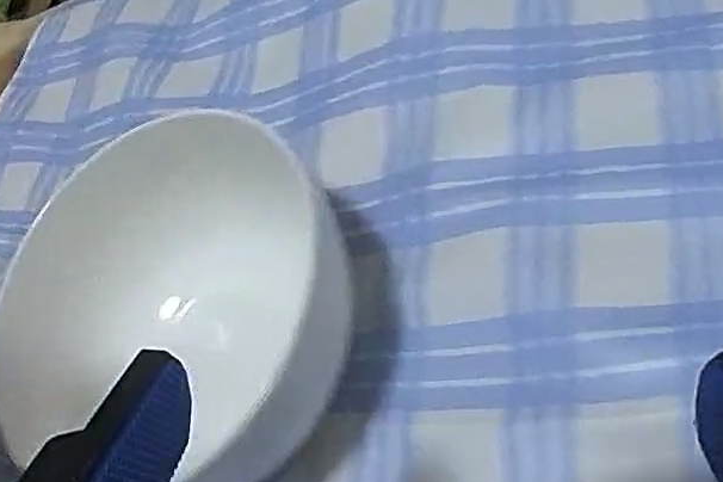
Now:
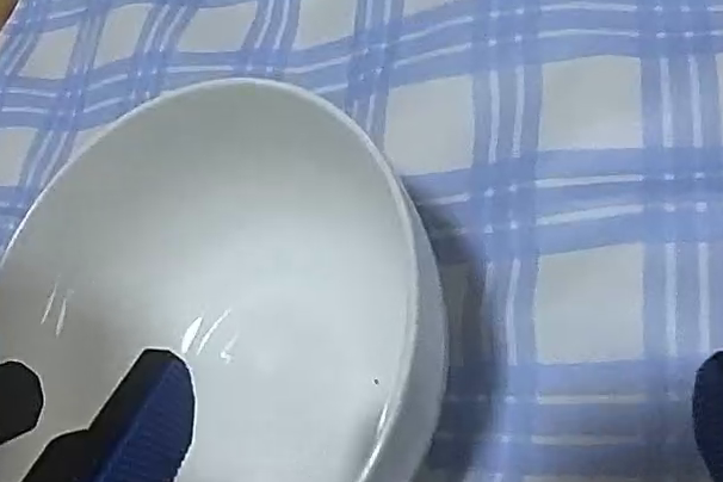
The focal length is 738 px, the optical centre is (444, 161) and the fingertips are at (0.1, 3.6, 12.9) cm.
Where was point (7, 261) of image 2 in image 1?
[14, 272]
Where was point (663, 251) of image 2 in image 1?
[543, 233]
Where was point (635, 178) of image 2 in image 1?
[517, 178]
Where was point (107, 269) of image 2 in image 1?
[101, 276]
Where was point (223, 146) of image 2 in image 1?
[188, 164]
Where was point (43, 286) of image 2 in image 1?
[45, 293]
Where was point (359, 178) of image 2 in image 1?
[293, 192]
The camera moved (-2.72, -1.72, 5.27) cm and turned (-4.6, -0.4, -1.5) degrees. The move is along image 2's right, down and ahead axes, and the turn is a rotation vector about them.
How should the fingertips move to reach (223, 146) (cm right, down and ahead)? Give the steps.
Same point in image 1: (188, 164)
Lens distortion: small
With the camera's turn undone = (188, 164) rotated by (4.6, 0.4, 1.5) degrees = (194, 98)
Shift in y = 98 − 146 = -48 px
Pixels from centre = 98 − 161 = -63 px
Depth = (focal length × move down − pixels from centre × move ahead) ÷ shift = (738 × (-1.72) − (-63) × 5.27) ÷ (-48) = (-1269.36 − (-332.01)) ÷ (-48) = -937.35 ÷ (-48) = 19.5 cm
Right of the camera ≈ -6.0 cm
Down from the camera ≈ -0.4 cm
From the fingertips = (right, down, depth) − fingertips = (-6.0, -0.4, 19.5) − (0.1, 3.6, 12.9) = (-6.1, -4.0, 6.6) cm
Would the fingertips close on that exact spot? no
